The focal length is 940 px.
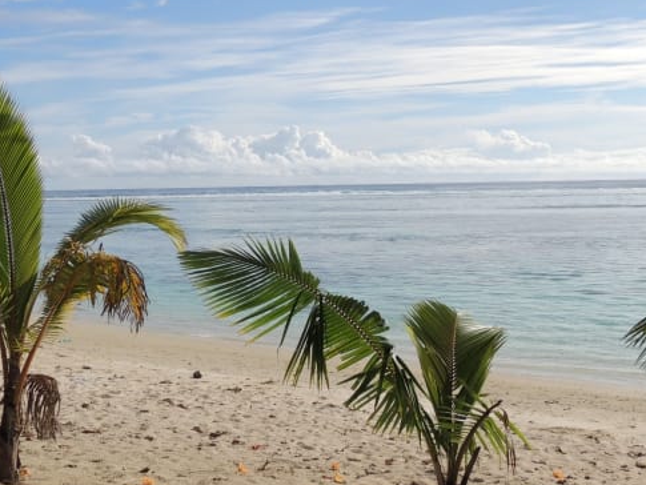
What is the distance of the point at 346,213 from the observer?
63.2 meters

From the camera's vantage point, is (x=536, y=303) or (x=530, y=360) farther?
(x=536, y=303)

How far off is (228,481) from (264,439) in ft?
5.15

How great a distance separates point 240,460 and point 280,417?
1795 mm

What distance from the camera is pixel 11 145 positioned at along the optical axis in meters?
6.79

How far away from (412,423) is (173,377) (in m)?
6.96

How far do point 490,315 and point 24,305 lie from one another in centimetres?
1436

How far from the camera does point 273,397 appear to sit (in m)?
11.0

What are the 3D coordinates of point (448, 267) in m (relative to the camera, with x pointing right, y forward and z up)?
(3.83, 28.94, -0.76)

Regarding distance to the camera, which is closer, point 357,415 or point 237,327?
point 357,415

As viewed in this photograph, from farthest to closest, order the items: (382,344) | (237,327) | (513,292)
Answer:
1. (513,292)
2. (237,327)
3. (382,344)

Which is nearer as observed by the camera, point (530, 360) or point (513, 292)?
point (530, 360)

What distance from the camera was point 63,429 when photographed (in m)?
9.00

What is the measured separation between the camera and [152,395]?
1094 cm

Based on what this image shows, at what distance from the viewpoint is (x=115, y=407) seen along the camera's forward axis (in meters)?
10.2

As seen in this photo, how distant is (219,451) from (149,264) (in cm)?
2405

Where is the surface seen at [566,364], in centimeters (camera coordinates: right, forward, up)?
(378, 1477, -190)

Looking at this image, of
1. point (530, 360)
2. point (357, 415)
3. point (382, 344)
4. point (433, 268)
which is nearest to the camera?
point (382, 344)

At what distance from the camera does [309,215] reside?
62180 mm

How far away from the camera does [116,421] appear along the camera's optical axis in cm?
947

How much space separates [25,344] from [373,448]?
11.4ft

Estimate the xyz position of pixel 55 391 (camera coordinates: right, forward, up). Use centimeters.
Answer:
(-194, 671, -108)

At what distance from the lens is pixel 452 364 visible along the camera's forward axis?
617cm
